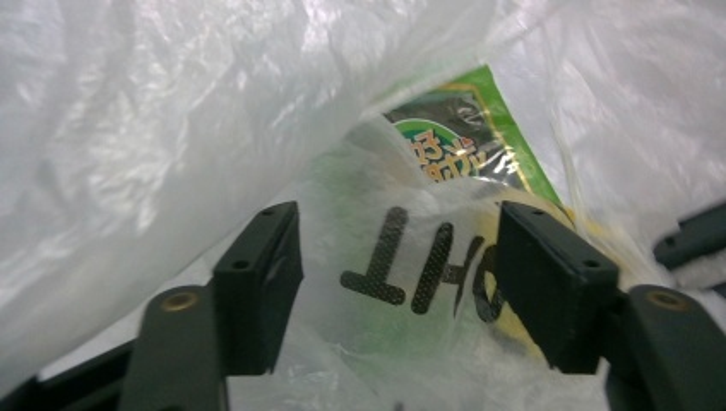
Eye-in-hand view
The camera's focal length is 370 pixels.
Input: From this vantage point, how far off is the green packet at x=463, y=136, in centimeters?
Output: about 18.6cm
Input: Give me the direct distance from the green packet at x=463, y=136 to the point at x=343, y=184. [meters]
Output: about 0.065m
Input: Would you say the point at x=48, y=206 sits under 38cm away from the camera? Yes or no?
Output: yes
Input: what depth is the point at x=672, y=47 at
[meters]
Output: about 0.228m
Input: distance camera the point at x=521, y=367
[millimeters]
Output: about 156mm
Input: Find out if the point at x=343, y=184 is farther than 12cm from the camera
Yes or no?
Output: yes
